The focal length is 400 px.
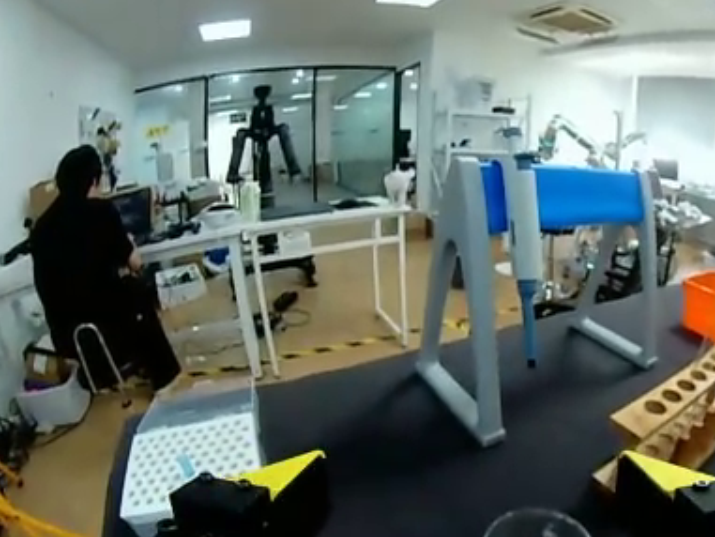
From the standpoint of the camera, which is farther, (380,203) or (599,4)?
(599,4)

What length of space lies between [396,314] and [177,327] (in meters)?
1.595

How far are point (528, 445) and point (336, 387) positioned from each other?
245mm

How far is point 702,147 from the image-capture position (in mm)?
3862

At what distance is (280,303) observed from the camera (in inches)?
110.36

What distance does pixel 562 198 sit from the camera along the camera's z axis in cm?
37.9

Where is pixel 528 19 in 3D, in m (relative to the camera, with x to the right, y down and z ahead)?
(1.665, -2.889, 3.574)

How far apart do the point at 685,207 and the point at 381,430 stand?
252.4 cm

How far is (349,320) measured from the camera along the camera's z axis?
2531mm

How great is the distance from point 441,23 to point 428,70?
0.651 meters

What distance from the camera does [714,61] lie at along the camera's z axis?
9.108 feet

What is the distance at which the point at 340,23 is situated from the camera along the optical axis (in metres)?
4.258

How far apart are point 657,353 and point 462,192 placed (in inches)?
16.50

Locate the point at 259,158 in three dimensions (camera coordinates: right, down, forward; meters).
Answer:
(-0.798, -0.854, 3.002)

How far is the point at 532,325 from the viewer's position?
13.70 inches

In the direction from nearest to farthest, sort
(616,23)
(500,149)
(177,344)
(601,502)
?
(601,502), (177,344), (616,23), (500,149)

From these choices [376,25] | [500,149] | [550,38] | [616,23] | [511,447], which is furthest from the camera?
[500,149]

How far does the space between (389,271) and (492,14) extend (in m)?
3.081

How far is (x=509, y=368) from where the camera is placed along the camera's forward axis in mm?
488

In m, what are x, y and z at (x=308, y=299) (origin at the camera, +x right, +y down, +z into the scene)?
(-0.365, 0.221, 2.942)

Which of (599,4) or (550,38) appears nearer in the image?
(599,4)

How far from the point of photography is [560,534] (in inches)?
7.15

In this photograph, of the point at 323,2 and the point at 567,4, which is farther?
the point at 323,2
